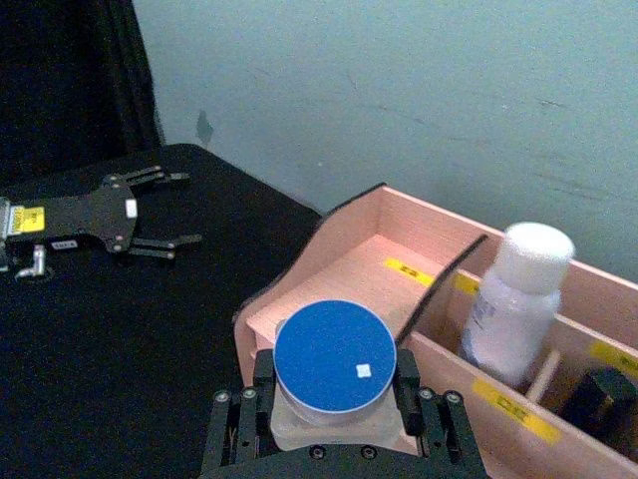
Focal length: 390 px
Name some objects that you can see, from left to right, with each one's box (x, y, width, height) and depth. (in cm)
1. black plastic object: [6, 166, 195, 93], 33.6 cm
2. white plastic bottle: [460, 223, 114, 164], 21.5 cm
3. black plastic object: [560, 368, 78, 72], 21.1 cm

